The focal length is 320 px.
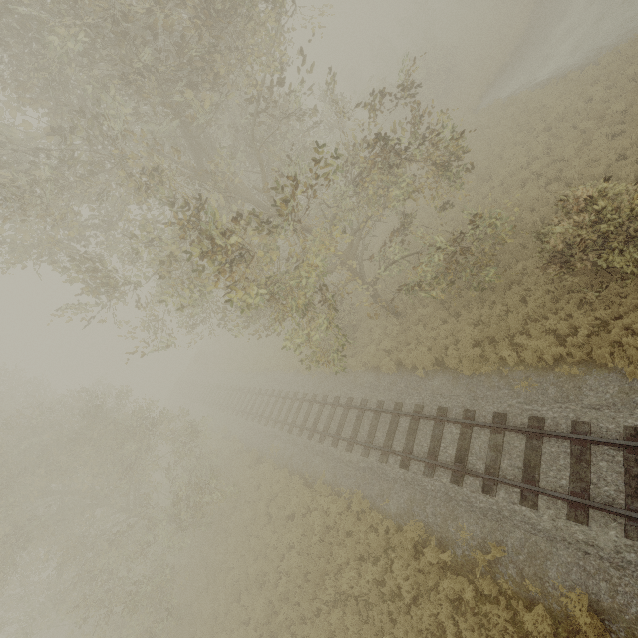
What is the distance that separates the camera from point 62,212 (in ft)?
26.0

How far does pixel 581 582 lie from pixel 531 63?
29.1 meters

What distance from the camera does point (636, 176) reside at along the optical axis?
11.7 m

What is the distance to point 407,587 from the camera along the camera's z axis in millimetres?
9836

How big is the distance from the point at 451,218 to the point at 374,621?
18850mm

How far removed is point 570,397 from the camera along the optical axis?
9.16 m

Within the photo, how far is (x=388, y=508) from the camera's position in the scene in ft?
38.1

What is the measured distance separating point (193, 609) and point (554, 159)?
28.9 metres

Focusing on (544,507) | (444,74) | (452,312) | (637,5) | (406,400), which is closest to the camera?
(544,507)

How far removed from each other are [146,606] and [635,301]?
79.3ft

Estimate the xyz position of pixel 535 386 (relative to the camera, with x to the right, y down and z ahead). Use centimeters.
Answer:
(682, 212, 1003)

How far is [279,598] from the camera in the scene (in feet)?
43.0

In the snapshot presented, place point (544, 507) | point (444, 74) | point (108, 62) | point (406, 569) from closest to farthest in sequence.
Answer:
point (544, 507)
point (108, 62)
point (406, 569)
point (444, 74)

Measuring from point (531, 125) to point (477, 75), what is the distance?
12854 millimetres

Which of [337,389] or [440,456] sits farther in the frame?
[337,389]

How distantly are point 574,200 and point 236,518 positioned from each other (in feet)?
69.9

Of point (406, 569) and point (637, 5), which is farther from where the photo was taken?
point (637, 5)

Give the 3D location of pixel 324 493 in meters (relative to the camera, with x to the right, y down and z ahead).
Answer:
(0.25, 7.91, 14.41)

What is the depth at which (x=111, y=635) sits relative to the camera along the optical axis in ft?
57.5

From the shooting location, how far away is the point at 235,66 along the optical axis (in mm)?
9289

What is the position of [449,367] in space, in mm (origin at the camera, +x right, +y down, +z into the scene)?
(5404, 2008, 13250)

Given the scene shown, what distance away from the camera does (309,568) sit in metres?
12.9

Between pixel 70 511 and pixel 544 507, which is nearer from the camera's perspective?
pixel 544 507
